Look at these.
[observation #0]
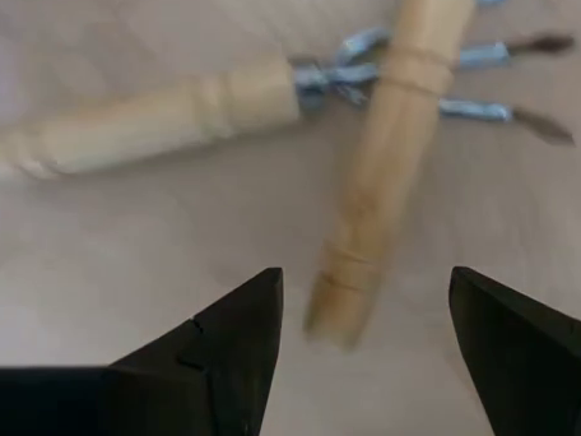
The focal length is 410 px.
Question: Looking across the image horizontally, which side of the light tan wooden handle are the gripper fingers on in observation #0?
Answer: left

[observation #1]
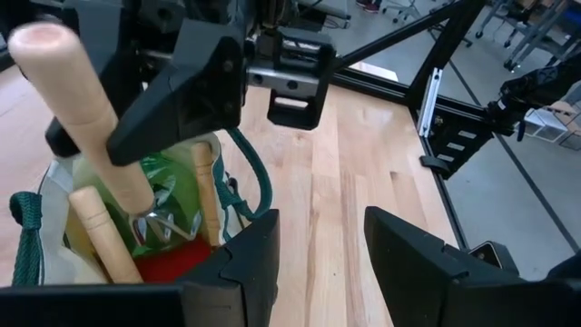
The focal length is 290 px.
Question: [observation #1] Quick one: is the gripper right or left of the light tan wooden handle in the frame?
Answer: right

